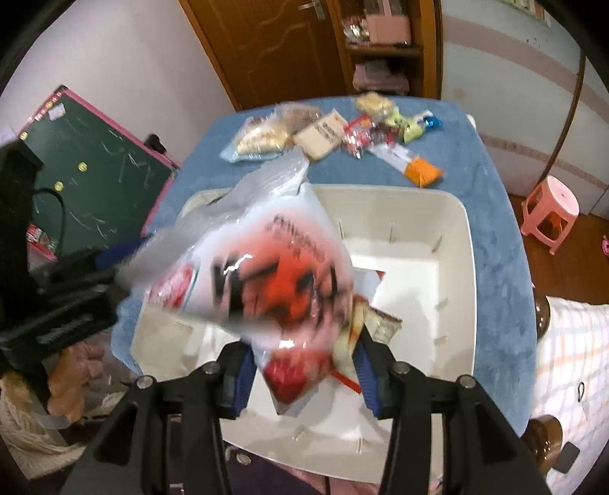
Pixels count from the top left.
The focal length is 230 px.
Please tell me the depth of the point at (341, 380) as seen from the camera. Answer in m.
Answer: approximately 0.205 m
Note to self: check how much farther the point at (485, 245) is from the camera than the white bin @ (469, 266). Answer in m. If it isn't there, say n/a.
Answer: approximately 0.079 m
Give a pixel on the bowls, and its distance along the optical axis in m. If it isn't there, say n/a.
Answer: n/a
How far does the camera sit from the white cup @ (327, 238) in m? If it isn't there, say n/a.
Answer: n/a
